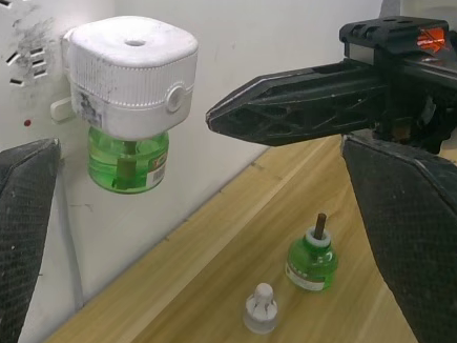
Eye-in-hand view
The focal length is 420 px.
Using screen coordinates where y increases downward, is the dy needed to move a cursor from the small green bottle near (x=312, y=258) to the small white cap near (x=261, y=311) negative or positive?
(1) positive
(2) negative

(1) positive

Which image half, right or left, should the arm drop a lid in so it is on the other side from the small green bottle near (x=312, y=258)?
(1) left
(2) right

(1) left

